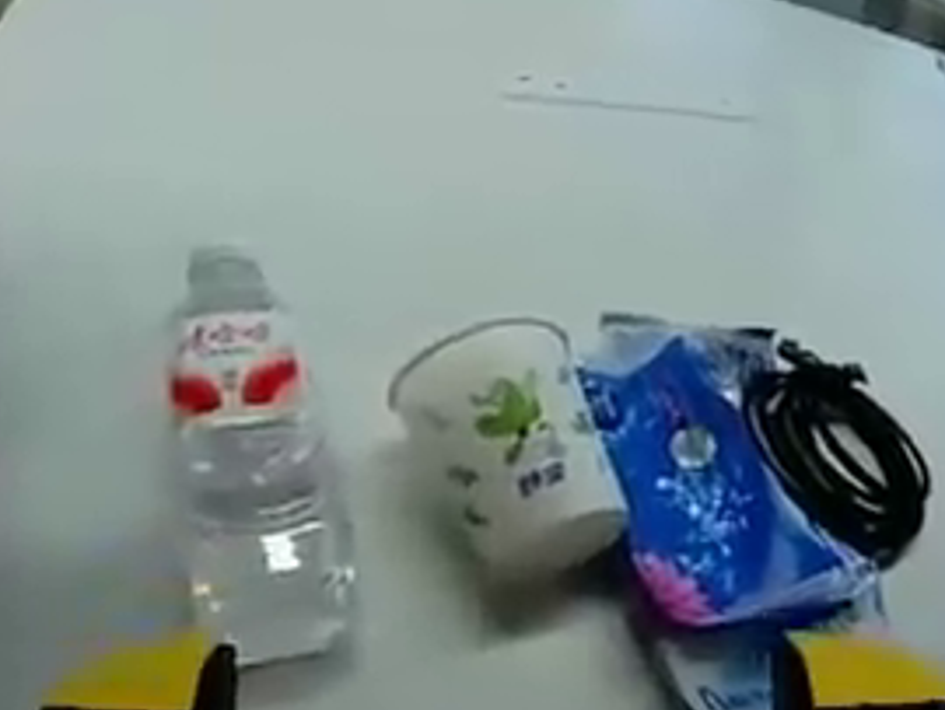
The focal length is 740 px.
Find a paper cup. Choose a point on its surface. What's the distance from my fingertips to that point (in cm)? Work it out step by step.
Where the fingertips would meet: pixel (490, 611), depth ≈ 12.4 cm
Paper cup: pixel (488, 400), depth ≈ 24.8 cm
Forward = object depth − fingertip depth = 24.8 − 12.4 = 12.4 cm
Right of the fingertips ≈ -0.3 cm
Down from the fingertips ≈ -2.6 cm
Straight-line distance = √(forward² + right² + down²) = √(12.4² + (-0.3)² + (-2.6)²) = 12.7 cm
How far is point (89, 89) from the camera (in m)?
0.46
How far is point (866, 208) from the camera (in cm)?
60.1
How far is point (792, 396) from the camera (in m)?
0.34
